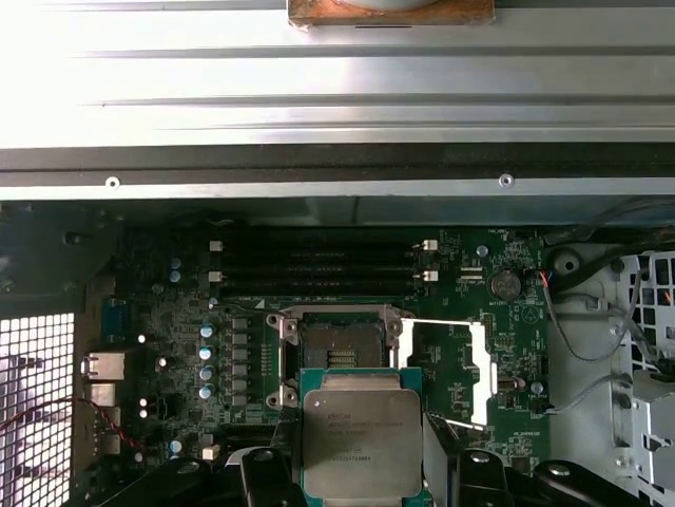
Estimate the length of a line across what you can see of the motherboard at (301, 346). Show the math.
True size ≈ 30.5 cm
Edge pixels: (101, 344), (546, 350)
Size in the image = √((546 − 101)² + (350 − 344)²) = 445 px
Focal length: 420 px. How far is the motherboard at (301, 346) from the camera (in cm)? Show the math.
Distance = focal length × true size / size in the image = 420 × 30.5 / 445 = 28.8 cm
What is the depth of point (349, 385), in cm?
15.1
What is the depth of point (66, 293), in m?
0.227
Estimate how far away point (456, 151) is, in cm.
14.4
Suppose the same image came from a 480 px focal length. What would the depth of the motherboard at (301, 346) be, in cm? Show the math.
Distance = focal length × true size / size in the image = 480 × 30.5 / 445 = 32.9 cm
